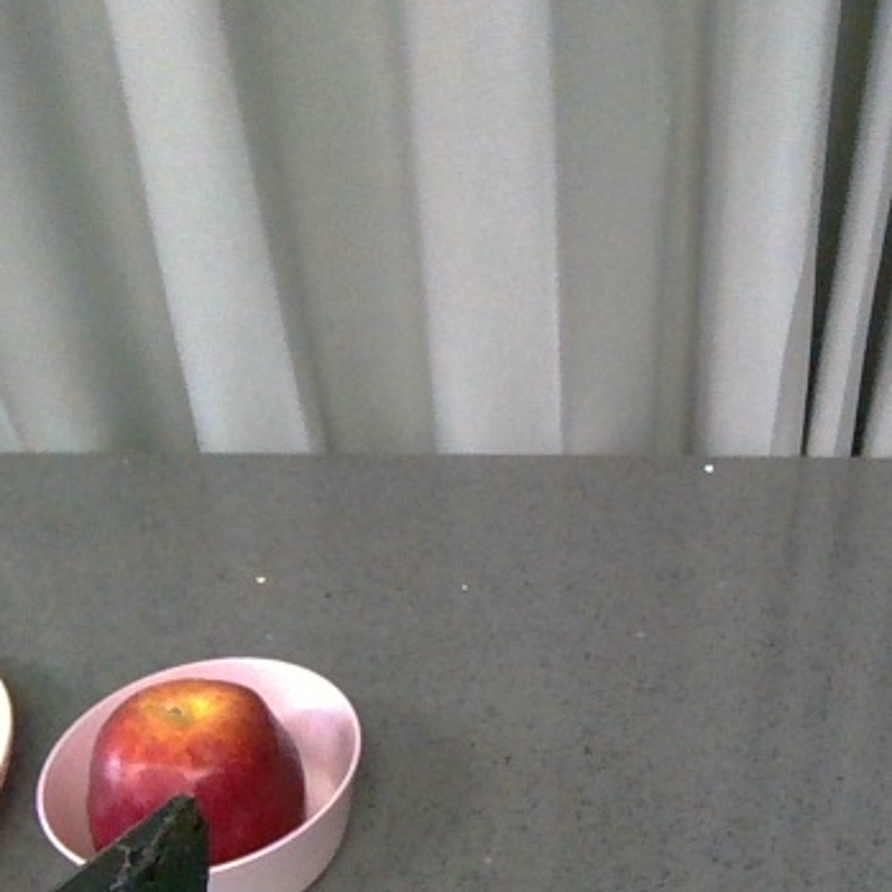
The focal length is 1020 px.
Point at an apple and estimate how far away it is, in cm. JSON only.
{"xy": [205, 739], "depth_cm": 36.0}
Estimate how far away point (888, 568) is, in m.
0.588
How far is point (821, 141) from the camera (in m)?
0.570
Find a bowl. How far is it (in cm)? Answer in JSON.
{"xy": [251, 885], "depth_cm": 36.3}
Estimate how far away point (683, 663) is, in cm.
50.9
